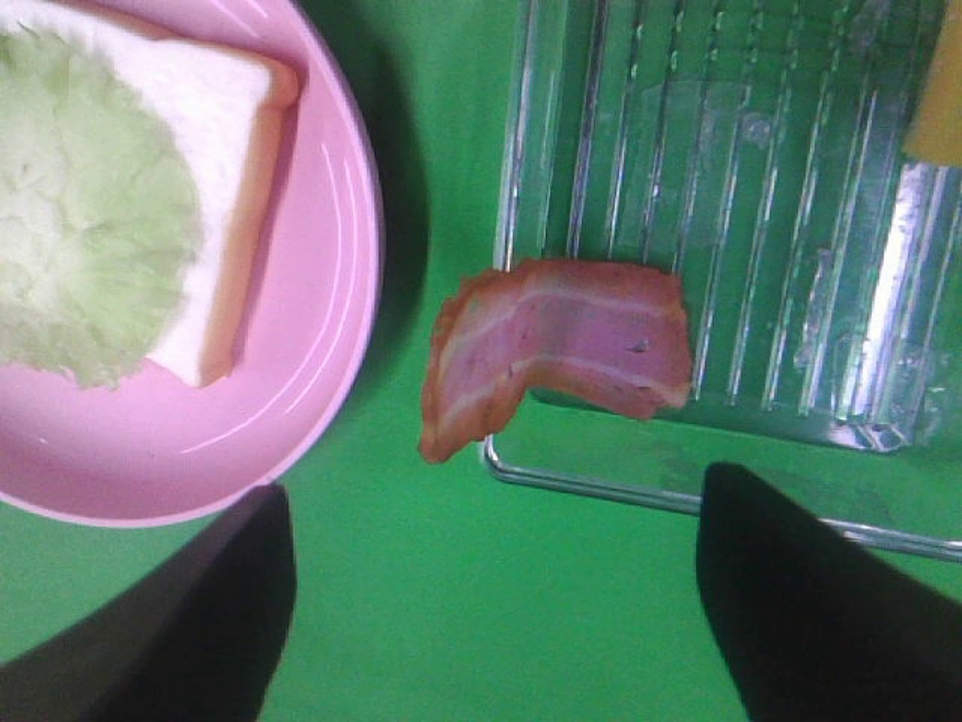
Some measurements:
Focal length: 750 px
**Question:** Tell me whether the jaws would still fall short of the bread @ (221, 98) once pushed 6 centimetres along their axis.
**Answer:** yes

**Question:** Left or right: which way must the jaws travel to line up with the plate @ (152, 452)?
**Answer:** left

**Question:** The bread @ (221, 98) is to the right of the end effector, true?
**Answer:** no

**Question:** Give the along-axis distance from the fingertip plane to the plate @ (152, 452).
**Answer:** 14.3 centimetres

